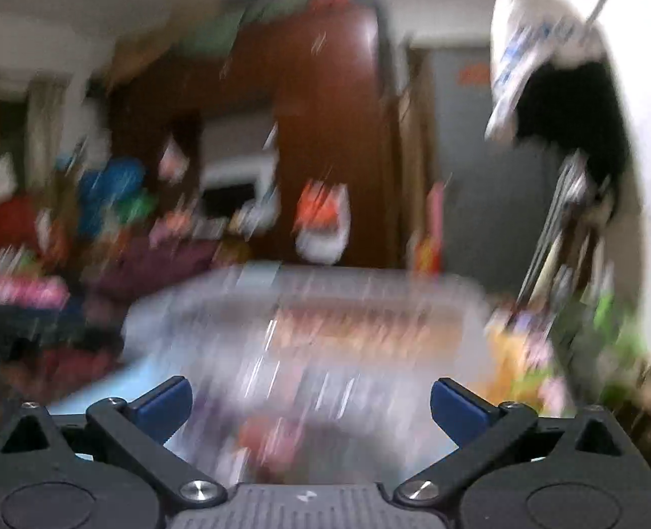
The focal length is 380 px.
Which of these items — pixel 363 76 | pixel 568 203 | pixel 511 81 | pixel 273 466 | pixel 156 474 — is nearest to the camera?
pixel 156 474

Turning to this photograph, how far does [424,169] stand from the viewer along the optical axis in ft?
8.414

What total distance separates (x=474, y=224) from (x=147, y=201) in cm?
259.4

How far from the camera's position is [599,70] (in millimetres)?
864

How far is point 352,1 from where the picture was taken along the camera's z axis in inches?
83.31

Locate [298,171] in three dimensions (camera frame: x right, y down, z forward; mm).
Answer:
(-184, -636, 2516)

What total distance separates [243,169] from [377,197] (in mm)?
1391

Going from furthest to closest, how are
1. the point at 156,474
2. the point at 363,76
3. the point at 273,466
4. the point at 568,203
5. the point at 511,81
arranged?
the point at 363,76 > the point at 568,203 > the point at 511,81 > the point at 273,466 > the point at 156,474

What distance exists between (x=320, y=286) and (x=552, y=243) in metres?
1.561

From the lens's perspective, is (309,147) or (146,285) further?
(309,147)

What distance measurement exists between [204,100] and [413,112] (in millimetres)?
1602

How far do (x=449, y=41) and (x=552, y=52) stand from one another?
1.862 m

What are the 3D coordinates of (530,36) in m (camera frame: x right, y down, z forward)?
(0.636, -0.718, 0.880)

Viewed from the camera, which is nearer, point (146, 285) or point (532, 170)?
point (146, 285)

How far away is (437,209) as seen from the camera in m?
2.532

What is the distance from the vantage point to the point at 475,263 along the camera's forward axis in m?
2.485

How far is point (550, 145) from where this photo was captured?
38.59 inches

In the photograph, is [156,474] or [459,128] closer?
[156,474]

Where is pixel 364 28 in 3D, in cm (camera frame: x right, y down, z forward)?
(26.5, -157.8, 214.5)

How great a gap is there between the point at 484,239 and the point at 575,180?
1365 millimetres

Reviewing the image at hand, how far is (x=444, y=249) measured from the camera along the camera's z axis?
2.553m

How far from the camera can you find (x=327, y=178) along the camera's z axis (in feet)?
8.034

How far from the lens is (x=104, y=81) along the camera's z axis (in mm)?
3130
